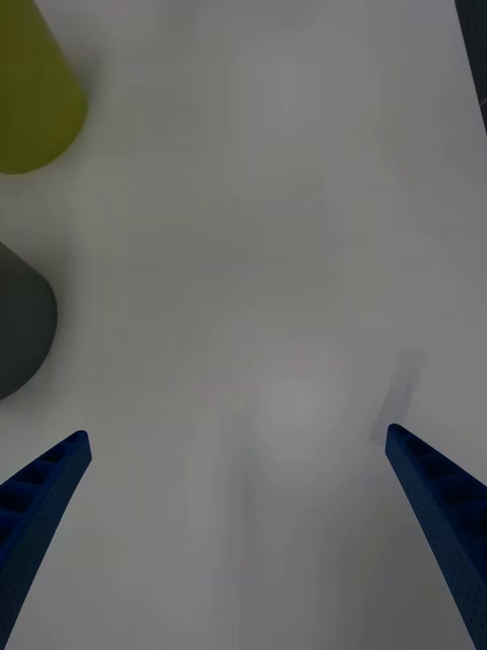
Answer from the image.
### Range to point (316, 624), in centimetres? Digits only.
28.5

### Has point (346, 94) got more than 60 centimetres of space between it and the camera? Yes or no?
No

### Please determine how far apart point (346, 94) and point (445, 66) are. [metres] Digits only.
0.107

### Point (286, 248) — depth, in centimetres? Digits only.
39.2

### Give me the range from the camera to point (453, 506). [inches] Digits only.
4.0

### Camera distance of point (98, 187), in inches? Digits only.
18.3

